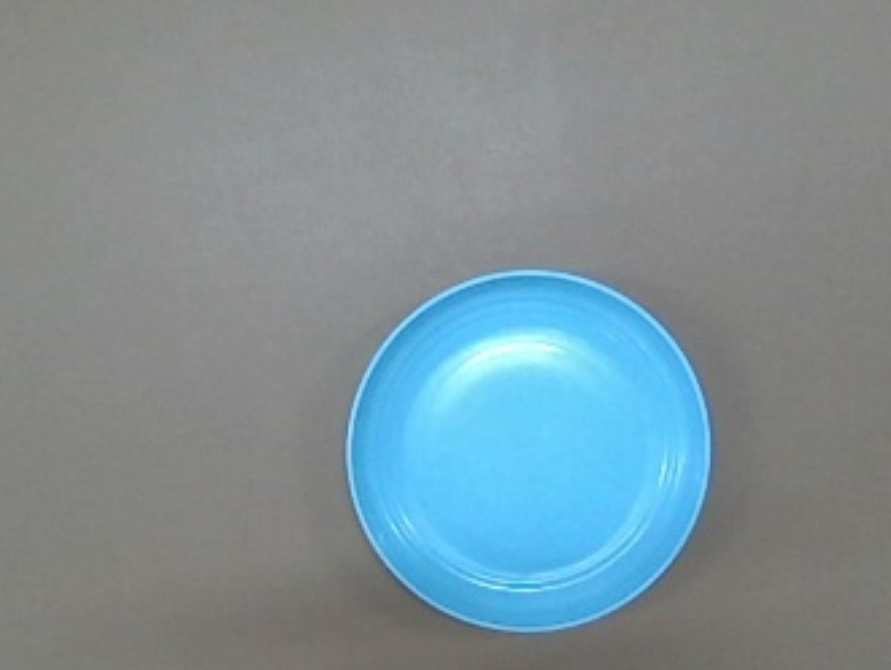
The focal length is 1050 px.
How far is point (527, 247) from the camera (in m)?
0.58
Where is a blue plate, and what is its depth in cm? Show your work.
Position in the image: (530, 447)
Endpoints: (349, 451), (708, 451)
Size in pixels = 708 - 349 = 359 px
True size ≈ 19.4 cm
Depth = focal length * true size / size in pixels = 1050 * 19.4 / 359 = 56.7 cm
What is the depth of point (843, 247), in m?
0.58
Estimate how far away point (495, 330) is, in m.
0.58
